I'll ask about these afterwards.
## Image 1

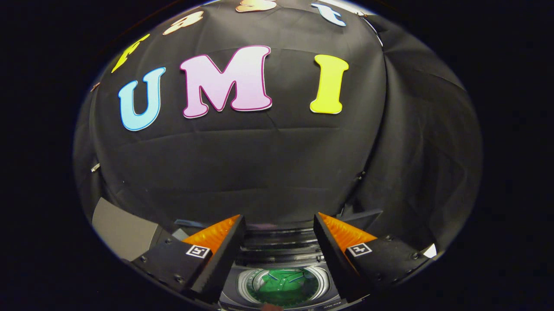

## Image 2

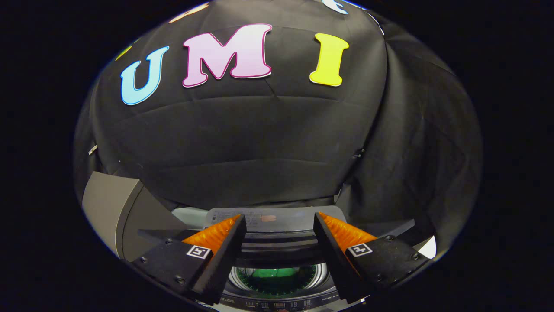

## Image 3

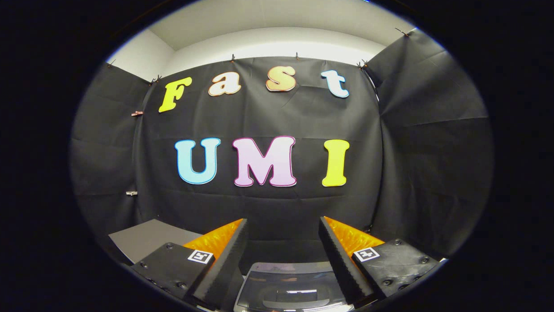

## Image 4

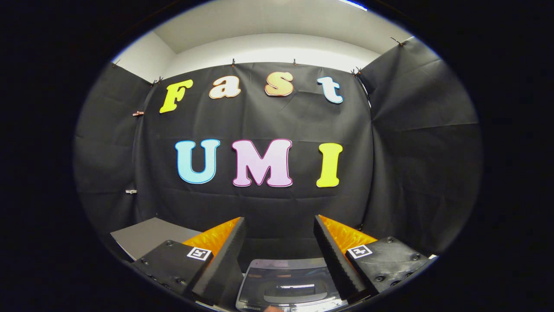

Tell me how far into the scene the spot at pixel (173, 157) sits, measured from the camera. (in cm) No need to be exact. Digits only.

76

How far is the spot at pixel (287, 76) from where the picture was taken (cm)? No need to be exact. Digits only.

84

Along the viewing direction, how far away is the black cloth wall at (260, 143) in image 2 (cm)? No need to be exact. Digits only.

64

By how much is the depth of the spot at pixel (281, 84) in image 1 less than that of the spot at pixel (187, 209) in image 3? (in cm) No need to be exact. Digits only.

32

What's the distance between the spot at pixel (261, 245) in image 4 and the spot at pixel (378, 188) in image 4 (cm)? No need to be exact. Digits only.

89

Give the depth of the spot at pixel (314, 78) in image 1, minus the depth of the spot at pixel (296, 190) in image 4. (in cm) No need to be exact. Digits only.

-35

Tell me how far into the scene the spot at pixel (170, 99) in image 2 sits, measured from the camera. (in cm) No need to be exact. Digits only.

41

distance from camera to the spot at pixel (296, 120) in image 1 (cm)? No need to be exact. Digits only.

55

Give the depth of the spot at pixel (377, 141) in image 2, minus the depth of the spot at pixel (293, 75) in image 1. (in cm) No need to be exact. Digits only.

20

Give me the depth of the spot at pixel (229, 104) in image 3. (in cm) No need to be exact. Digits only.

82

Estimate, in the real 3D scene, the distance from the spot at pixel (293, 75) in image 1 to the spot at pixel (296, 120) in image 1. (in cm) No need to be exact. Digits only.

21

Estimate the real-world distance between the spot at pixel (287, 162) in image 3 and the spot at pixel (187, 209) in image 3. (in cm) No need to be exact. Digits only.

75

